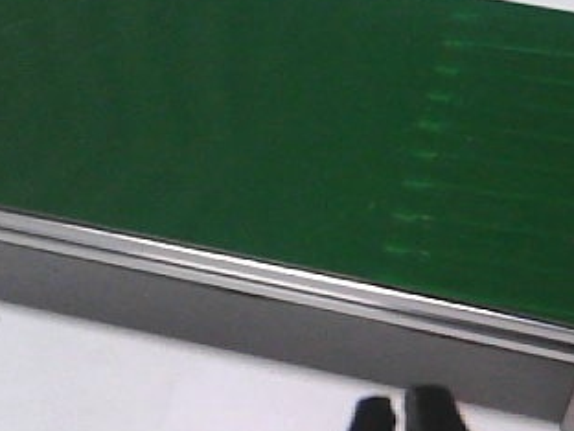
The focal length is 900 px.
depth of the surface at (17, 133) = 14 inches
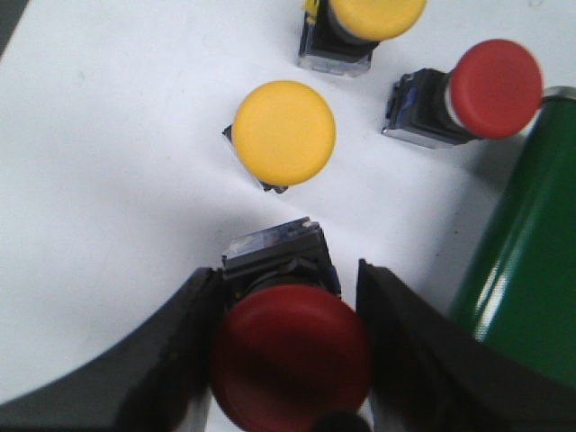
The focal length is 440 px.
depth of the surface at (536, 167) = 7 inches
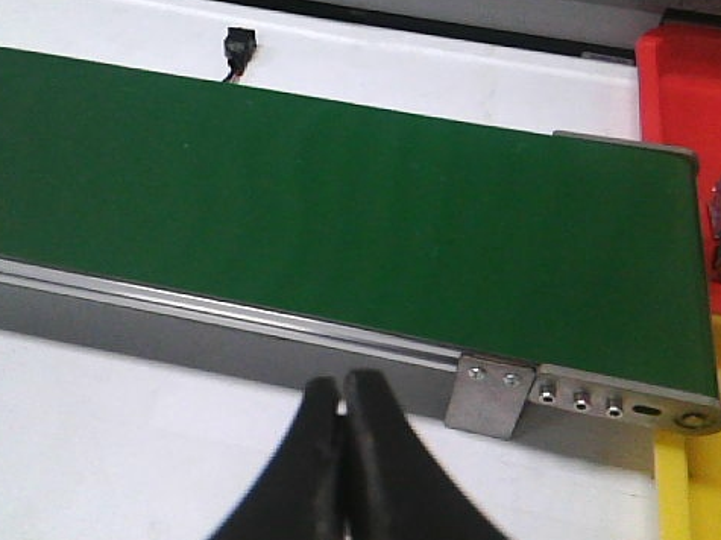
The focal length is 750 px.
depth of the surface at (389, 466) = 3 inches
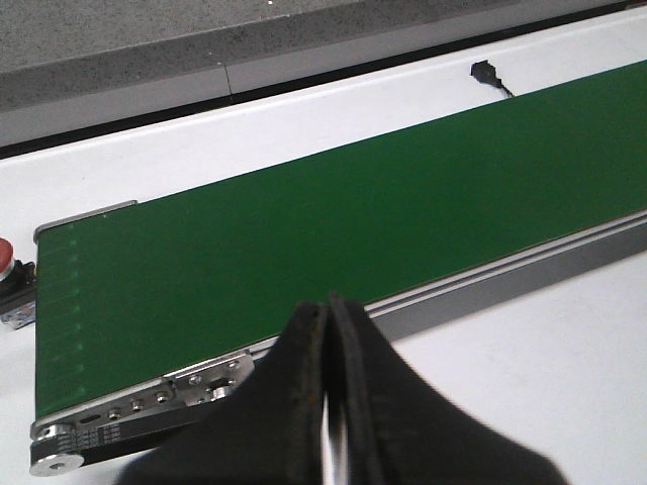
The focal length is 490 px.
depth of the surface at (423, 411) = 3 inches
